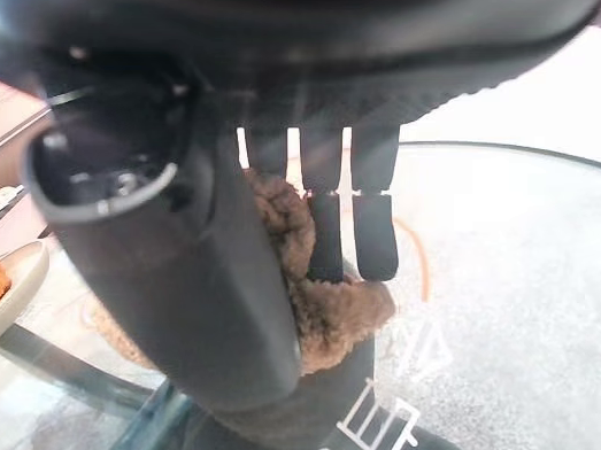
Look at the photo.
<question>From where this photo was taken, how far away is pixel <545, 130> in m? Leave out the unit.</question>
<answer>0.680</answer>
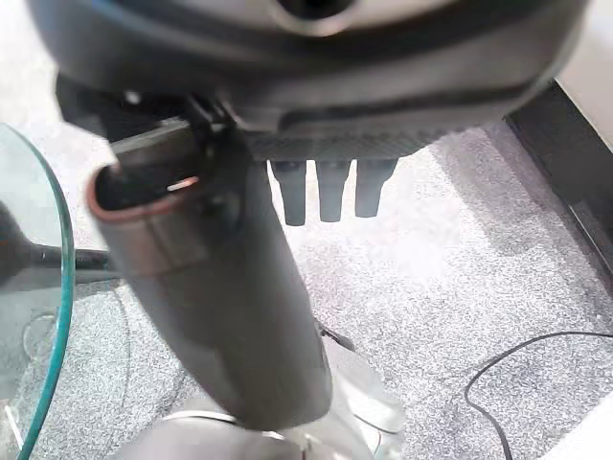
<question>From where this photo was taken, how far away is pixel <24, 83> in m? Leave out the unit.</question>
<answer>0.741</answer>
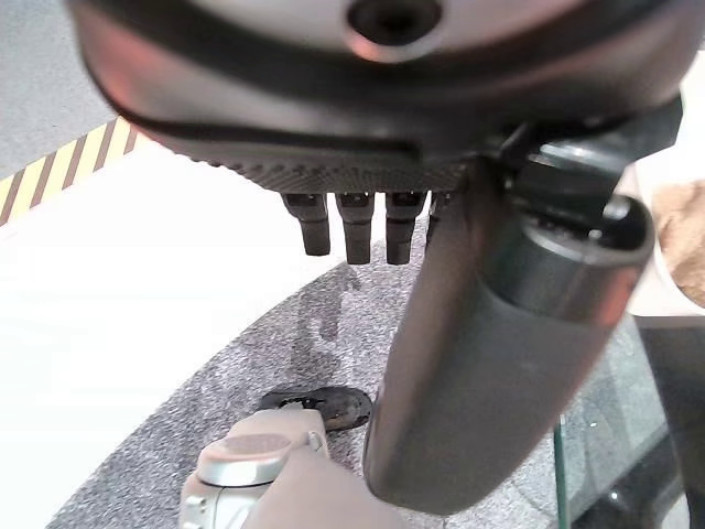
<question>From where this photo was taken, how far away is pixel <470, 261> in m? Leave out the unit.</question>
<answer>0.058</answer>
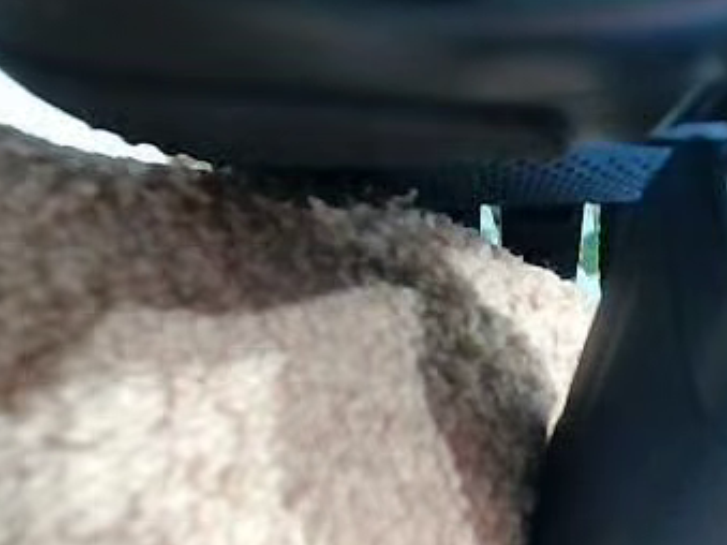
<question>From where this photo was taken, how far away is pixel <168, 179> in m? Leave out the unit.</question>
<answer>0.081</answer>
